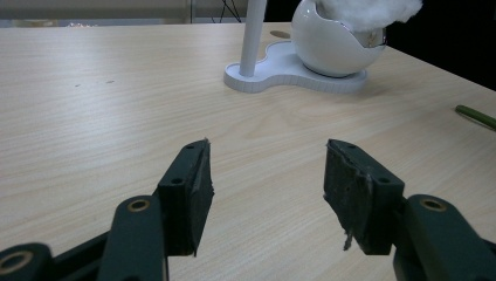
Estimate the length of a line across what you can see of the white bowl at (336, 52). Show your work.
Physical size ≈ 12.0 cm
Edge pixels: (291, 27), (374, 60)
Size in the image = √((374 - 291)² + (60 - 27)²) = 89 px
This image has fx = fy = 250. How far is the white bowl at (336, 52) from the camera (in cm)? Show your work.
Depth = focal length · physical size / size in the image = 250 · 12.0 / 89 = 33.7 cm
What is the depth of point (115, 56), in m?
0.344
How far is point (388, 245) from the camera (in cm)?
7.5
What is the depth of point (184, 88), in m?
0.307
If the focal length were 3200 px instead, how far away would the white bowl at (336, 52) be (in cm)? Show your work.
Depth = focal length · physical size / size in the image = 3200 · 12.0 / 89 = 431.5 cm
